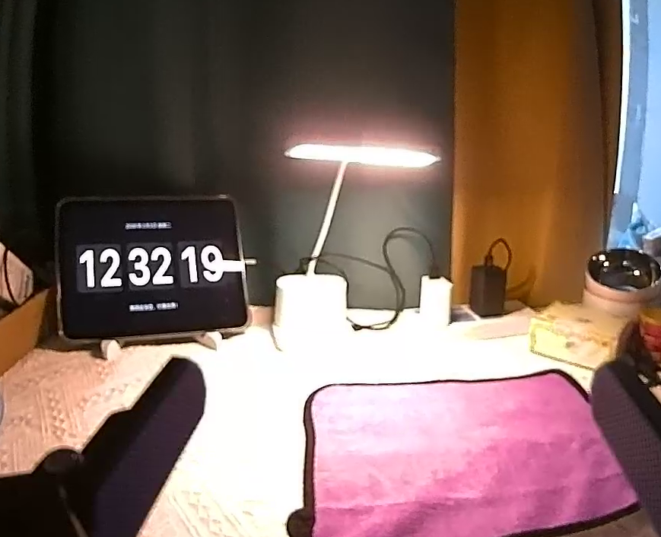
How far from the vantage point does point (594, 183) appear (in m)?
0.62

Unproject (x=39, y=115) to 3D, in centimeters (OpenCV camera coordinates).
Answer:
(-43.1, -20.6, 55.4)

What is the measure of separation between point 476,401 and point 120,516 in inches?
17.37

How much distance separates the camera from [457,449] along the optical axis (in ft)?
1.26

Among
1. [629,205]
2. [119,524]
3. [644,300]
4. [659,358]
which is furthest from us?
[629,205]

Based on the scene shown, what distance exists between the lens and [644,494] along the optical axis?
7.0 centimetres

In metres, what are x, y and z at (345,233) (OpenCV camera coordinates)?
(0.021, -0.048, 0.644)

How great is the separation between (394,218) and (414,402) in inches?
10.78

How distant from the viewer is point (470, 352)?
58.1 centimetres

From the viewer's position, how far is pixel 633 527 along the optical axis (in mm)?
248

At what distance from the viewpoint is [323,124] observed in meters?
0.60

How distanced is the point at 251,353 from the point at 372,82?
0.38 m

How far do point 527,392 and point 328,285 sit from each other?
0.28m

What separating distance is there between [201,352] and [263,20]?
432mm

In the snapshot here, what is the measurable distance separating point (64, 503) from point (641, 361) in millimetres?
631

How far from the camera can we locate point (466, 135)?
0.62 m

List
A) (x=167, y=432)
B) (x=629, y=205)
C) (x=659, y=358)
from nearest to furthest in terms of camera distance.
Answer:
(x=167, y=432) < (x=659, y=358) < (x=629, y=205)

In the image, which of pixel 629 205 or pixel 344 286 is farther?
pixel 629 205

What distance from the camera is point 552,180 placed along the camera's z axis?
0.60 meters

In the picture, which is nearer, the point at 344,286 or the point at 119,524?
the point at 119,524

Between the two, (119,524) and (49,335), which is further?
(49,335)

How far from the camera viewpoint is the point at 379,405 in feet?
1.51

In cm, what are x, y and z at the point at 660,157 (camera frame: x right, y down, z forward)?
(179.0, -58.9, 202.4)
